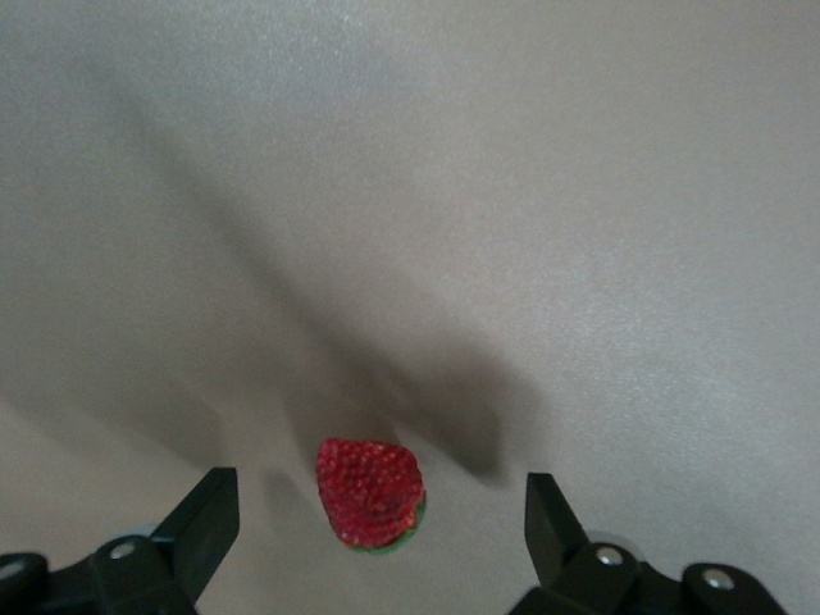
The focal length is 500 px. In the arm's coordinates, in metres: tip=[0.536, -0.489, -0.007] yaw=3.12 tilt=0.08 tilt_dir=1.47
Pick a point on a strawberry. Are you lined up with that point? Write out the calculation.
Strawberry: pixel (372, 487)
Spot straight below the gripper: (382, 500)
Gap right in the picture: about -0.001 m
Gap up in the picture: about 0.016 m
Picture right, in the arm's axes = (cos(yaw), sin(yaw)) = (cos(3.12), sin(3.12)) = (-1.000, 0.022)
Picture up, in the arm's axes = (-sin(yaw), cos(yaw)) = (-0.022, -1.000)
Move = gap right * picture right + gap up * picture up = -0.001 * (-1.000, 0.022) + 0.016 * (-0.022, -1.000) = (0.001, -0.016) m
Target = tip + move = (0.536, -0.489) + (0.001, -0.016) = (0.537, -0.505) m
Length of the move = sqrt(0.001^2 + (-0.016)^2) = 0.016 m
Lined up (within 0.02 m)? 0.016 < 0.02, so yes
